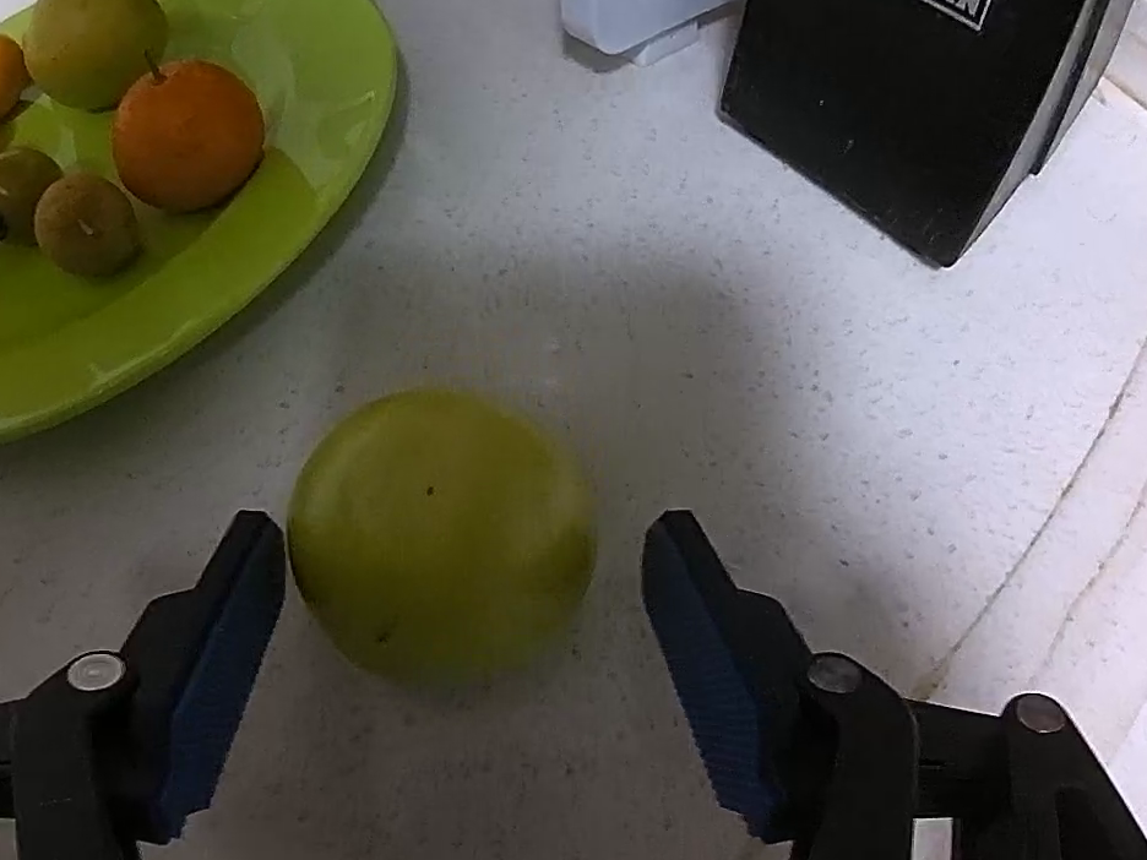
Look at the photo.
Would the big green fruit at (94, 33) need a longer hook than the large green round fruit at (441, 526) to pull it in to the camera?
Yes.
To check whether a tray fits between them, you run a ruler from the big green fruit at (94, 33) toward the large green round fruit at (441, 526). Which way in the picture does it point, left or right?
Right.
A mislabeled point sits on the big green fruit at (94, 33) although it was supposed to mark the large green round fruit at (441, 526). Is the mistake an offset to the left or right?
Left.
